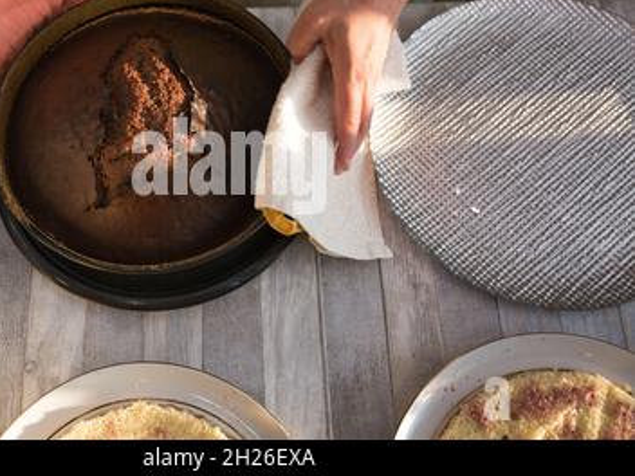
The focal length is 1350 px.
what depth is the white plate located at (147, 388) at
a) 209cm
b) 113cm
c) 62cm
b
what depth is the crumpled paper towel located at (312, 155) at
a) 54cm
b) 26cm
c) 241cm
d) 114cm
d
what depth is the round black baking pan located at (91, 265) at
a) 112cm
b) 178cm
a
